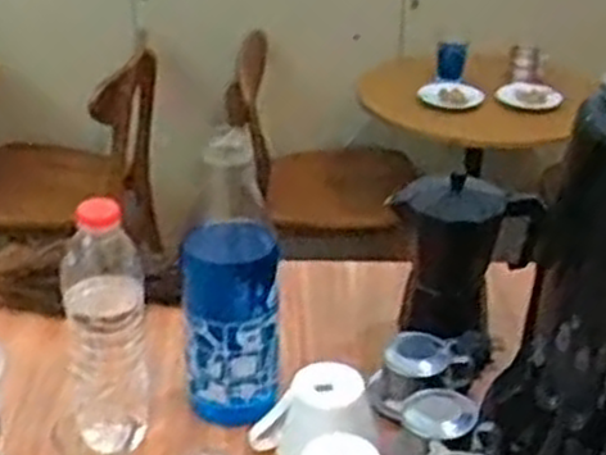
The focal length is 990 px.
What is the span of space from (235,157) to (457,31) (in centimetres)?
191.9

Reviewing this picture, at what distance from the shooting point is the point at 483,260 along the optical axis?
3.110 feet

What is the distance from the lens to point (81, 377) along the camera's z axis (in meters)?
0.800

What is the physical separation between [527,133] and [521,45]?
0.535 metres

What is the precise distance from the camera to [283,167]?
2511 millimetres

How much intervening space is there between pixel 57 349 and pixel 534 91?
1396 mm

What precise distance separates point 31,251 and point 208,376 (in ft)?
0.993

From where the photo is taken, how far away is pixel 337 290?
1099 mm

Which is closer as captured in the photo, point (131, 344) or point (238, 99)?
point (131, 344)

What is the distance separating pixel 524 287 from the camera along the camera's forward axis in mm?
1012

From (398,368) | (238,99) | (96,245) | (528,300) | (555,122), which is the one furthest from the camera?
(238,99)

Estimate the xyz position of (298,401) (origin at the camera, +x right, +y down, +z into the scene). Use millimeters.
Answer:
(-4, 144, 816)

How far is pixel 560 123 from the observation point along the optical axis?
6.555ft

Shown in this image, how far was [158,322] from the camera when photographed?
104.3 cm

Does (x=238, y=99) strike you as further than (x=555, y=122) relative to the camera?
Yes

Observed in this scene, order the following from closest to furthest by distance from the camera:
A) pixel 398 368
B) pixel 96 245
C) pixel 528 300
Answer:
1. pixel 96 245
2. pixel 398 368
3. pixel 528 300

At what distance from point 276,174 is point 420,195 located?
162.5cm

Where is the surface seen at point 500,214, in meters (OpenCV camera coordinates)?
(0.185, -0.012, 0.927)

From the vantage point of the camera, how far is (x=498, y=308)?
3.414ft

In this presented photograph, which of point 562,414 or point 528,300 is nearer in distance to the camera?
point 562,414

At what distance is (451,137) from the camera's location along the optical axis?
216.2cm

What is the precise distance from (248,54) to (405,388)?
1.890m

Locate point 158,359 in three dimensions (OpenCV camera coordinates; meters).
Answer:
(-0.153, 0.140, 1.057)
